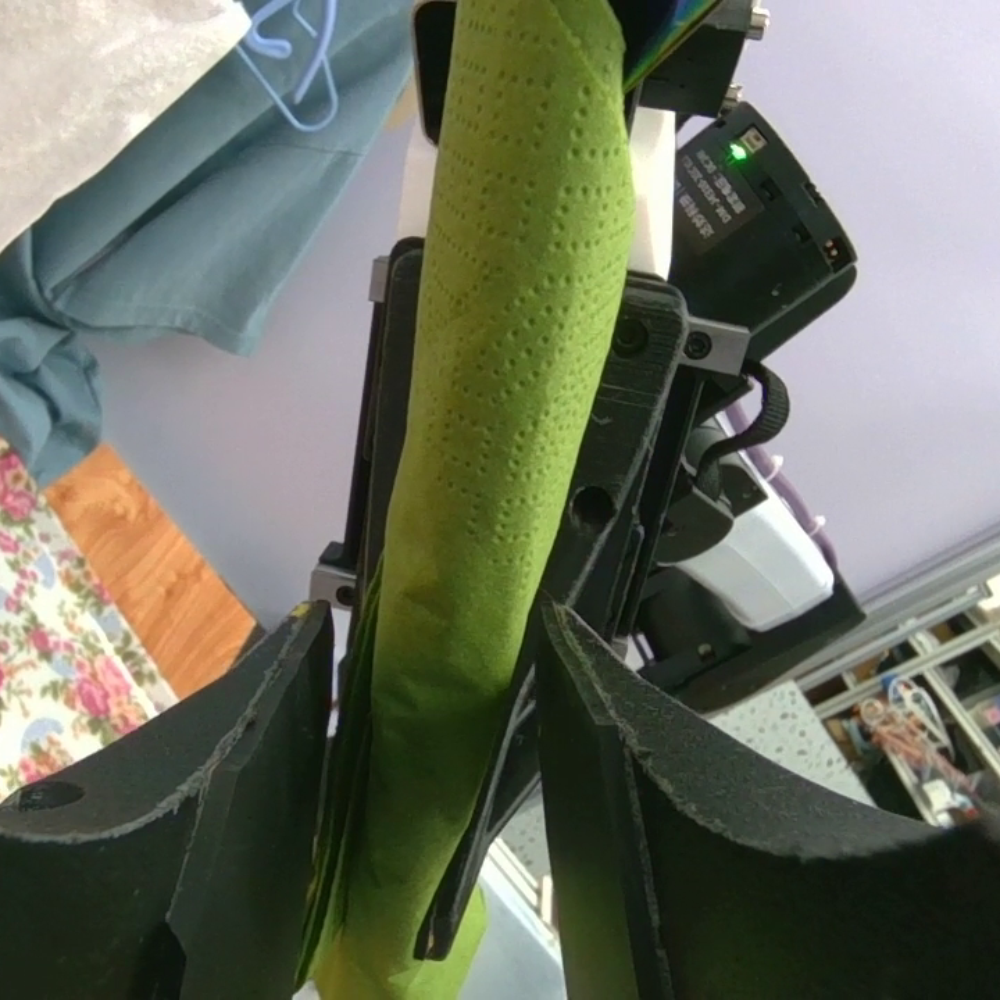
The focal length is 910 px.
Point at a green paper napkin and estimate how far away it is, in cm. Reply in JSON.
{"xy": [532, 192], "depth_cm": 10.0}
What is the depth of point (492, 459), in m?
0.113
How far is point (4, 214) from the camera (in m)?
0.554
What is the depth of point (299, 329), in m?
0.789
